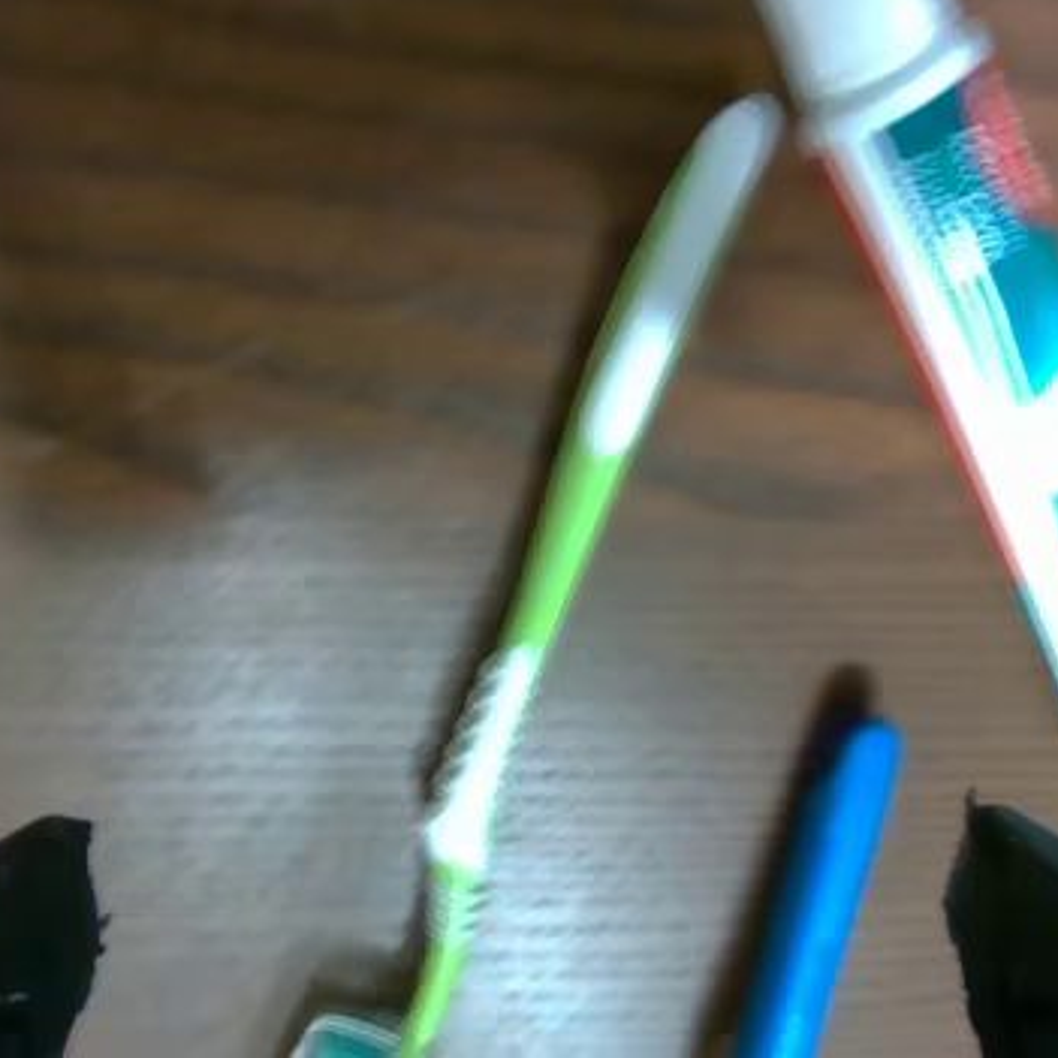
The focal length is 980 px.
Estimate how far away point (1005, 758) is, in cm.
17.3
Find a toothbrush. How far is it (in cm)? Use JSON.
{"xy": [673, 260], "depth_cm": 13.3}
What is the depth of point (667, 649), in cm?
15.8
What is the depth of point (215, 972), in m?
0.164
